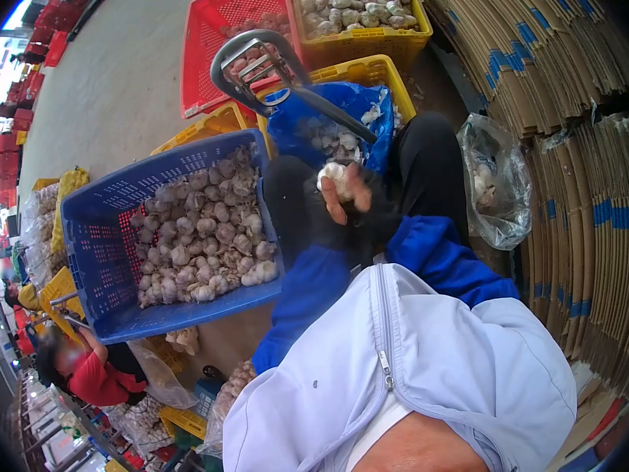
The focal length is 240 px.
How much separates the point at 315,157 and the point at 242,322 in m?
0.869

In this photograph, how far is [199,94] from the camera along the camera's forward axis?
68.2 cm

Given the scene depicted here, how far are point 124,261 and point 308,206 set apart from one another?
28.23 inches

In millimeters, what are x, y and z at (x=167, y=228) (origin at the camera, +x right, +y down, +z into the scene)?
(-454, -23, 647)

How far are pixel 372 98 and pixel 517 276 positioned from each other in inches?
30.87

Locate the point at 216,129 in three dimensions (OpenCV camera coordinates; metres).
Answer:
(-0.319, -0.346, 0.685)

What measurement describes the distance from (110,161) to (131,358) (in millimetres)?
1304

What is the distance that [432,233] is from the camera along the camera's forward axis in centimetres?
31.3

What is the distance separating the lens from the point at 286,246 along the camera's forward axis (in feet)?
1.547

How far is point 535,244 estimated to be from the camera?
0.510m

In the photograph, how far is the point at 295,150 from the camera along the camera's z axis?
54.8cm

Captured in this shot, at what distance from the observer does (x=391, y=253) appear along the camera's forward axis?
34.3 cm

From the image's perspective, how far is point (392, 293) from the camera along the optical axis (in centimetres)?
24.6

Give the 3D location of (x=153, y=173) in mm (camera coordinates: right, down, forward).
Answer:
(-422, -164, 515)

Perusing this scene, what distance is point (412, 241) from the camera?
1.054 ft

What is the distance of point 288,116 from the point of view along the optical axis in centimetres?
50.2

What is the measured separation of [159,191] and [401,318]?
0.697m

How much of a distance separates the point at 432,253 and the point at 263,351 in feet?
0.979
